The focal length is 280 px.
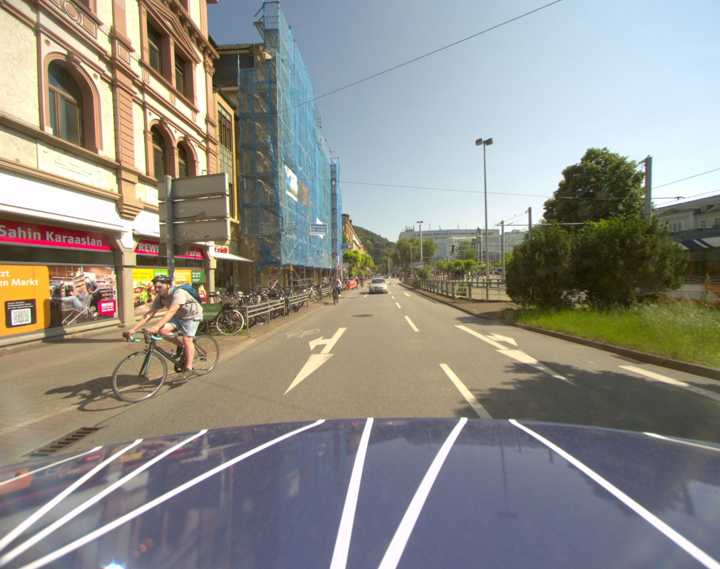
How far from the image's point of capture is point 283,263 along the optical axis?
18.8 m

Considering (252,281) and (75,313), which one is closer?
(75,313)

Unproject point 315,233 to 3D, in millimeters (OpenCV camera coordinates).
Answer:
(-3999, -4687, 25624)

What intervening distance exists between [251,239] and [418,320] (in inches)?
551

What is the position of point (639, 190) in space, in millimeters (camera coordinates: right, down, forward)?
(27888, -9328, 26328)

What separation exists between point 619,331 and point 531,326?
1.98 m

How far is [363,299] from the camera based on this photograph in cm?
2074

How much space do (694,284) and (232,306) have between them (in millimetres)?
18794

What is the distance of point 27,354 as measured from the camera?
22.4 feet

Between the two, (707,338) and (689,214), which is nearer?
(707,338)

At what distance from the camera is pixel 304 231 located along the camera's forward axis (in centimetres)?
2386

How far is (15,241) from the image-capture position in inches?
270

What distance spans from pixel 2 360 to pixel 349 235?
72895 mm

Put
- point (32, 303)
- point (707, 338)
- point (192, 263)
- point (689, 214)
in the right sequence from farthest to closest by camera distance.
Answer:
1. point (689, 214)
2. point (192, 263)
3. point (32, 303)
4. point (707, 338)

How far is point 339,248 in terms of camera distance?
37.8 metres

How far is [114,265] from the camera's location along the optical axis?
918 centimetres

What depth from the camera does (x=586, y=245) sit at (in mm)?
8708

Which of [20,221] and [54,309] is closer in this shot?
[20,221]

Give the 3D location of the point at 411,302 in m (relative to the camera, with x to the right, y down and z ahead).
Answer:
(3.28, 1.12, 17.30)

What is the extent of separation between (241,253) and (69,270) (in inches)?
474

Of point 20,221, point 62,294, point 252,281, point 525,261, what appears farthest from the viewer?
point 252,281

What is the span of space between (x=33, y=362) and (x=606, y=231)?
15.2 m

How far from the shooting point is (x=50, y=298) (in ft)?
24.7
